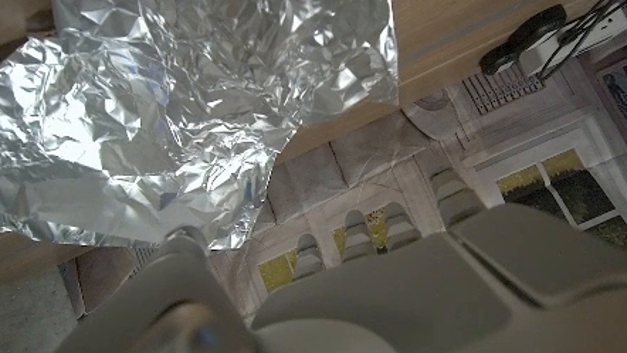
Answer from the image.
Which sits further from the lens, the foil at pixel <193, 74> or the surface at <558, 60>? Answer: The surface at <558, 60>
